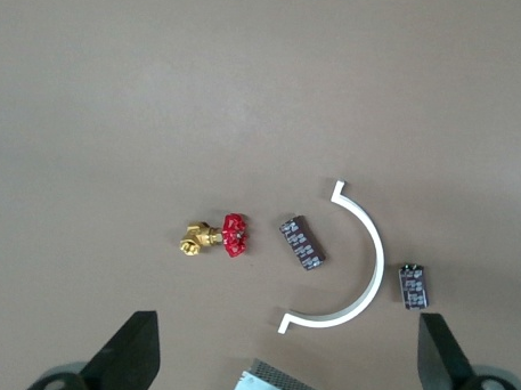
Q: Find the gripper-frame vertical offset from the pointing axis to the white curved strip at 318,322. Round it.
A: down by 15 cm
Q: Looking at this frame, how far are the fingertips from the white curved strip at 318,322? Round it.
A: 39 cm
